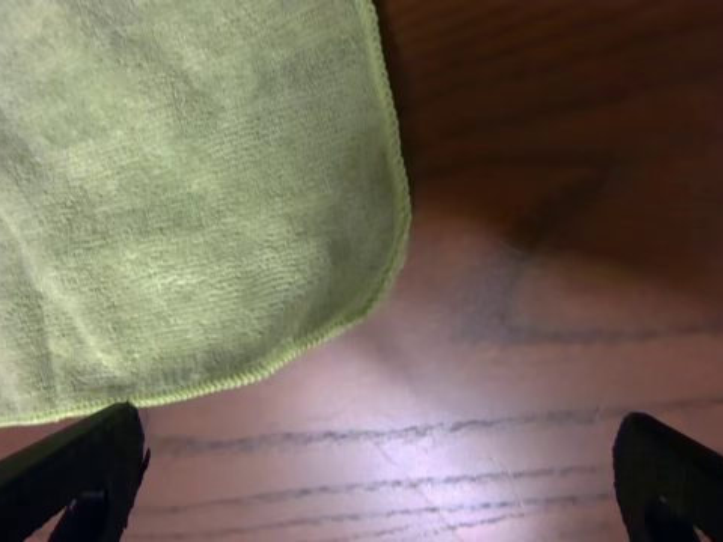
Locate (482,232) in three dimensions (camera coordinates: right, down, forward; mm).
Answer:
(36, -11, 144)

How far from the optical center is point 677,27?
0.124 m

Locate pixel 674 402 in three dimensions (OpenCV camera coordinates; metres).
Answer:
(0.090, 0.038, 0.137)

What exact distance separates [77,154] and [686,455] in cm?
19.3

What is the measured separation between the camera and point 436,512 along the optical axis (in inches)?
6.32

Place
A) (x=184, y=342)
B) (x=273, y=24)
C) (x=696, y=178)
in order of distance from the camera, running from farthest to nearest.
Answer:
(x=184, y=342) → (x=273, y=24) → (x=696, y=178)

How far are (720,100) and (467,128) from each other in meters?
0.066

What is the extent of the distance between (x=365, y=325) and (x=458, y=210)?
4.7cm

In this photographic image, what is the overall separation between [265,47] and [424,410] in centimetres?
12.4

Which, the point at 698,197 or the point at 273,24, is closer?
the point at 698,197

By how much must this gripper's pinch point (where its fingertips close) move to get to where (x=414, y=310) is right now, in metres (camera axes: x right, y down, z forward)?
(0.014, -0.022, 0.057)

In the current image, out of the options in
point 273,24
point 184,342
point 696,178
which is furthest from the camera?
point 184,342

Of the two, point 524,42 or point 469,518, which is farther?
point 469,518

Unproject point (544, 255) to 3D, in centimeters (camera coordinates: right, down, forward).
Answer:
(5.3, -0.5, 14.1)

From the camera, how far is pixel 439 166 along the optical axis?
0.474 ft

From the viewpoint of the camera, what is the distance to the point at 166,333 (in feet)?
0.577

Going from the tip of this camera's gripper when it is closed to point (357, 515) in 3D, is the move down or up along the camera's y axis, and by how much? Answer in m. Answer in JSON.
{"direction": "down", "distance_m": 0.050}

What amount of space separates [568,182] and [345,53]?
0.248 ft

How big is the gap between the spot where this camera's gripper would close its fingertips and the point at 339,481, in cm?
8.2

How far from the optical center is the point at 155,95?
16.2 centimetres

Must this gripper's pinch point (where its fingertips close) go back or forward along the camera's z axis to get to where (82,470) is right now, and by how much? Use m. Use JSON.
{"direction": "back", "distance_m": 0.017}

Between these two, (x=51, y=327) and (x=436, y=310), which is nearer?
(x=436, y=310)

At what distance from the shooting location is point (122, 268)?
0.175 meters

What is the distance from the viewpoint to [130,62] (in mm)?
162

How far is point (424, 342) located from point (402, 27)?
0.309 ft

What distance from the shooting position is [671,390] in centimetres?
13.7

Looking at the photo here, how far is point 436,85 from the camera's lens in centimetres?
14.1
